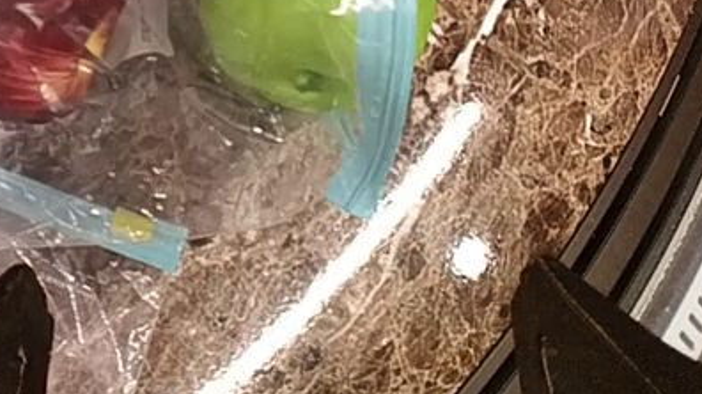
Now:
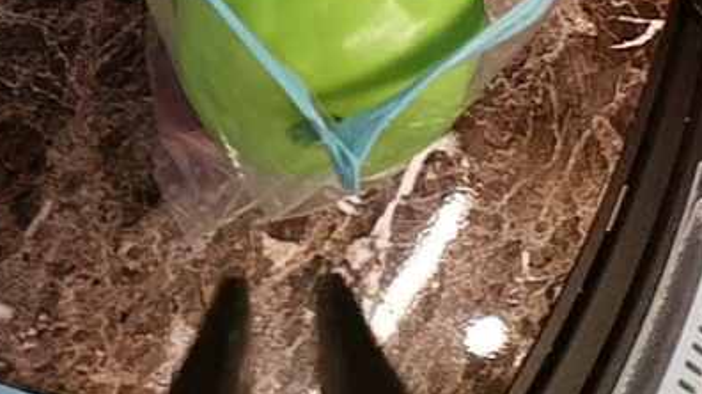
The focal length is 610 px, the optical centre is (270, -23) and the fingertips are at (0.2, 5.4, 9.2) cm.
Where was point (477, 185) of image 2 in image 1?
[551, 39]
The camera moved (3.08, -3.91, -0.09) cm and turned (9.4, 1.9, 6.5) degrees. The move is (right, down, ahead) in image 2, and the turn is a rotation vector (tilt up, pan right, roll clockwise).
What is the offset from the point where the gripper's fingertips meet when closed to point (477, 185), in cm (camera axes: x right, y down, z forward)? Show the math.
Same point in image 1: (551, 39)
Lens distortion: too large to triangulate
Depth ≈ 25.9 cm
Right of the camera ≈ 9.6 cm
Down from the camera ≈ 9.6 cm
Offset = (right, down, depth) - fingertips = (9.6, 9.6, 25.9) - (0.2, 5.4, 9.2) = (9.4, 4.2, 16.7) cm
Would the fingertips close on that exact spot? no
